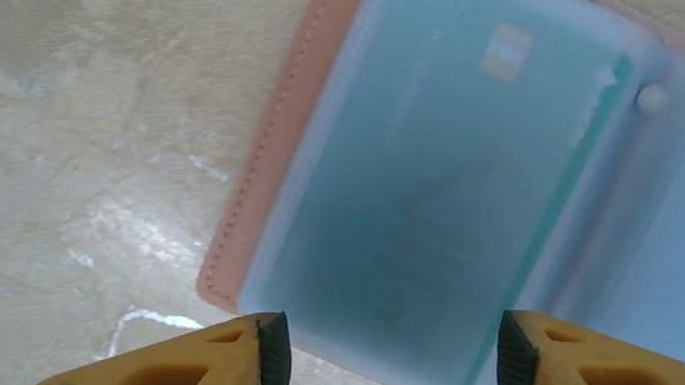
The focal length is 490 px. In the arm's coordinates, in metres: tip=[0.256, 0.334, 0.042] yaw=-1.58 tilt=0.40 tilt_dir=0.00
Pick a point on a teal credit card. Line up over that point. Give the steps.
Teal credit card: at (459, 140)
Going straight down, the gripper lands at: (395, 297)
Offset right in the image ≈ 0.015 m
Offset up in the image ≈ 0.037 m
Image right, in the arm's axes = (cos(yaw), sin(yaw)) = (cos(-1.58), sin(-1.58)) = (-0.009, -1.000)
Image up, in the arm's axes = (-sin(yaw), cos(yaw)) = (1.000, -0.009)
Move = offset right × image right + offset up × image up = 0.015 × (-0.009, -1.000) + 0.037 × (1.000, -0.009) = (0.037, -0.015) m
New position = tip + move = (0.256, 0.334) + (0.037, -0.015) = (0.293, 0.319) m
Length of the move = √(0.037² + (-0.015)²) = 0.040 m
Lined up already (within 0.02 m)? 0.040 ≥ 0.02, so no
